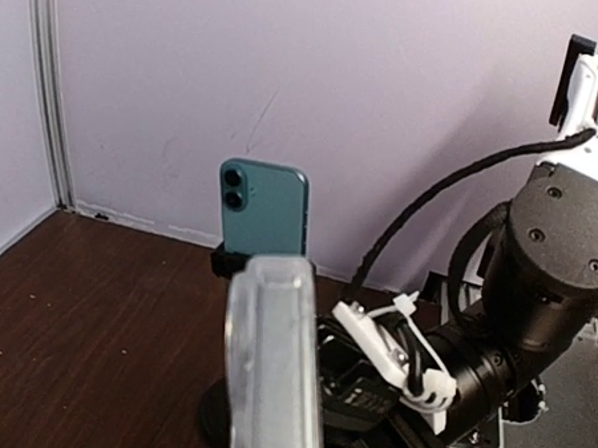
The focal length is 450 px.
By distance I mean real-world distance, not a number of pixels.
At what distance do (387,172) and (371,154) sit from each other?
0.114 feet

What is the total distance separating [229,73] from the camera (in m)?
0.638

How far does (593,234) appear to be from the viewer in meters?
0.159

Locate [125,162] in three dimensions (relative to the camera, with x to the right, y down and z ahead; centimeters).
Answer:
(-31.1, -11.4, 76.1)

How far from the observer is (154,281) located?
2.062ft

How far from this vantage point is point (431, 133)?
604 millimetres

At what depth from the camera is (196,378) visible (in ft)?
1.614

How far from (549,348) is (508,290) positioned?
0.040 metres

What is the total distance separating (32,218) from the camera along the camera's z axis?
2.426ft

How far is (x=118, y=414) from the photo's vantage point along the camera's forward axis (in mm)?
431

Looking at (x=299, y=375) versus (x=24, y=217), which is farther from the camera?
(x=24, y=217)

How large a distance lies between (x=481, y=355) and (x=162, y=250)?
1.913ft

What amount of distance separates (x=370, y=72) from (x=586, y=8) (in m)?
0.313

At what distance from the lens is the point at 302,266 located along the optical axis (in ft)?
0.230

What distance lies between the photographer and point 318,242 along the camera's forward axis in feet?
2.390

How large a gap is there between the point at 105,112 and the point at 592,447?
0.905m

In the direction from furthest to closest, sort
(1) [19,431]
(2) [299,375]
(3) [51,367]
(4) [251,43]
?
1. (4) [251,43]
2. (3) [51,367]
3. (1) [19,431]
4. (2) [299,375]

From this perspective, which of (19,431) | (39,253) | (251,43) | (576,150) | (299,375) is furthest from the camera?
(39,253)

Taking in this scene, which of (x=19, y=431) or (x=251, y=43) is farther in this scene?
(x=251, y=43)

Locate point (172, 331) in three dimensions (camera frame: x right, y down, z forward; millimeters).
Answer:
(-164, 138, 549)

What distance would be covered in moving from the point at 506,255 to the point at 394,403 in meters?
0.077

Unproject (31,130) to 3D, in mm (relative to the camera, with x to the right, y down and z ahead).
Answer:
(-478, -177, 696)

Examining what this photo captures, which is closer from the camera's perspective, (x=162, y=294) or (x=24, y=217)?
(x=162, y=294)
